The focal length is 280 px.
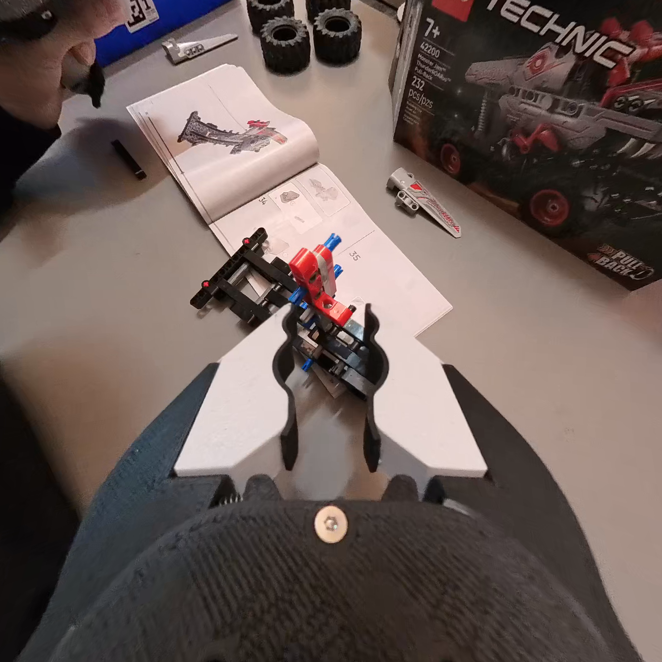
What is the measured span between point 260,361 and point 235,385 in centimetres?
1.2

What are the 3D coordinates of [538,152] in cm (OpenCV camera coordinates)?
(15.9, -13.7, 21.3)

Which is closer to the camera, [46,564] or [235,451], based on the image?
[235,451]

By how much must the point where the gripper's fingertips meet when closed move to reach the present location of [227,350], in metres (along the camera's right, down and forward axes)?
(-0.084, 0.030, 0.073)

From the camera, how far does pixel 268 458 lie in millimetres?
69

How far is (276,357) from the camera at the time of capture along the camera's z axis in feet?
0.311

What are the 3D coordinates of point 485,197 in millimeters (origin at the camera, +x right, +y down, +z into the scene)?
(150, -129, 269)

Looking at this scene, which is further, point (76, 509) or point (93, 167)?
point (93, 167)

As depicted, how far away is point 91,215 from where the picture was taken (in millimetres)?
263

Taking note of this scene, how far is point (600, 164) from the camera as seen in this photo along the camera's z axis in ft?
0.634

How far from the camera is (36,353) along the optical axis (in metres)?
0.223

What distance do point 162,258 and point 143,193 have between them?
79 mm

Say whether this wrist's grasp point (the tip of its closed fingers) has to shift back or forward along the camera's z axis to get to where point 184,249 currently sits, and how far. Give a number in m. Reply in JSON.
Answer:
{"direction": "forward", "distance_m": 0.100}

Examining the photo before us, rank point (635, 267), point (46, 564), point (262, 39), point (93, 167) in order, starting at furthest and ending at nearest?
point (262, 39)
point (93, 167)
point (635, 267)
point (46, 564)

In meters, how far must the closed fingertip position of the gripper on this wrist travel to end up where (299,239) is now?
0.126

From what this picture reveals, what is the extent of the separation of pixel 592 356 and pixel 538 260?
91 millimetres

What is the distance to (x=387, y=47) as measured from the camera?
0.337 metres

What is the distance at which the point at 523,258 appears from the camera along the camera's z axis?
0.252 metres

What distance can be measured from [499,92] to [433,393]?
246 mm

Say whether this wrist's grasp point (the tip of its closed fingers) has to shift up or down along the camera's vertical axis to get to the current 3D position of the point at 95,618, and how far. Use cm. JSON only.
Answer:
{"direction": "down", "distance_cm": 5.5}

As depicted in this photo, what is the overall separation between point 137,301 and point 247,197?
0.135 meters

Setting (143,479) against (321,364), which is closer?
(143,479)

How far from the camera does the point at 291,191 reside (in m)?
0.263

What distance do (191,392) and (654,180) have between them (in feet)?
0.964

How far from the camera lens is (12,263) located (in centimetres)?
24.7

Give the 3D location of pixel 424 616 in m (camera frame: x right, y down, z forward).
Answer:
(0.013, 0.041, 0.040)

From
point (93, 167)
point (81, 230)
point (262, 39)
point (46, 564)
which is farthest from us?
point (262, 39)
